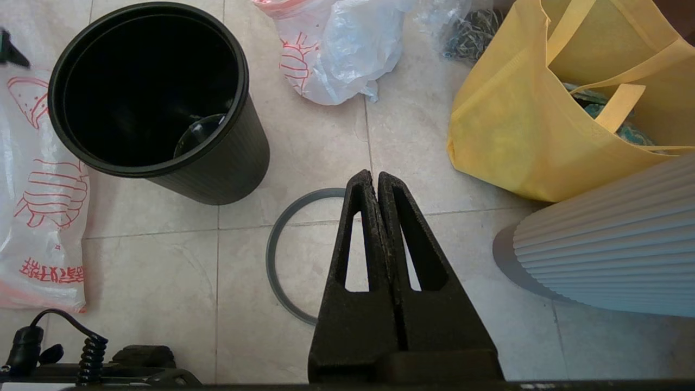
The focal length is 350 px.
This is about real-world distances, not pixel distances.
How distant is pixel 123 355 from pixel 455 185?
2.030 ft

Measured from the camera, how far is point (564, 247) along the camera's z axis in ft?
1.468

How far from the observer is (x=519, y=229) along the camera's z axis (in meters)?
0.556

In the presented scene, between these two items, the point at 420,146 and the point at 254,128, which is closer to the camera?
the point at 254,128

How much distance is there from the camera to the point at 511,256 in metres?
0.580

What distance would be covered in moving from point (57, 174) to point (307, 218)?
0.414 m

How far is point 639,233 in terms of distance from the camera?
333 millimetres

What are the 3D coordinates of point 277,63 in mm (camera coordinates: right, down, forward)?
(-153, -286, 739)

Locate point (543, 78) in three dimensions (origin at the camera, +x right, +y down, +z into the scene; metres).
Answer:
(0.224, -0.138, 0.399)

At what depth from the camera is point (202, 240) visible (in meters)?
0.657

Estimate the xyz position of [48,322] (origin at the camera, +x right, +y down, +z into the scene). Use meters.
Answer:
(-0.538, 0.223, 0.615)

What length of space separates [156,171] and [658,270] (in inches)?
21.61

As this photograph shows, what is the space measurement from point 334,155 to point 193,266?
33.9 cm

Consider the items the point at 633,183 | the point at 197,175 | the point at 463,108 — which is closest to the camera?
the point at 633,183

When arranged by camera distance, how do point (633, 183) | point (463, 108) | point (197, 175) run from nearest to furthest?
point (633, 183), point (197, 175), point (463, 108)

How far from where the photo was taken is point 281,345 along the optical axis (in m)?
0.609

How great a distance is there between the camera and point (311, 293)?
2.077 ft

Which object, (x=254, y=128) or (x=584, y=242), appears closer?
(x=584, y=242)

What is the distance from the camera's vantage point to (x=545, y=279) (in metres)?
0.535

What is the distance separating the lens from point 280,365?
601 millimetres

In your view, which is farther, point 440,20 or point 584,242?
point 440,20

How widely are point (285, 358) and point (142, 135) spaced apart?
0.459 metres

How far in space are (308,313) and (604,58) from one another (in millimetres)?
590
